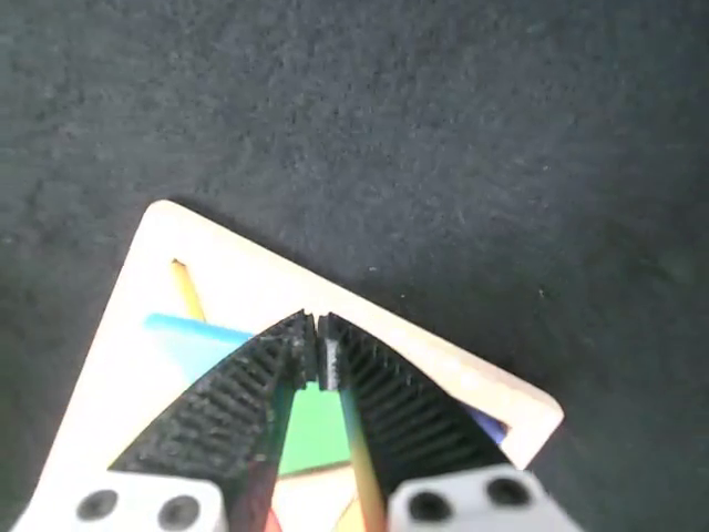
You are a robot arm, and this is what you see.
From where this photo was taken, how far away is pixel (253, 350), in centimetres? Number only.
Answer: 11.4
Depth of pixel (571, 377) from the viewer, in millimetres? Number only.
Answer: 147
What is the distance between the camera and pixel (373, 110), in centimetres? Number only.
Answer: 12.9
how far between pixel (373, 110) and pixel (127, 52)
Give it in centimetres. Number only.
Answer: 6.4
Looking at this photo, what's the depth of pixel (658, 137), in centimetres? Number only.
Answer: 12.8
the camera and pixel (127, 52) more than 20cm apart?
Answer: no
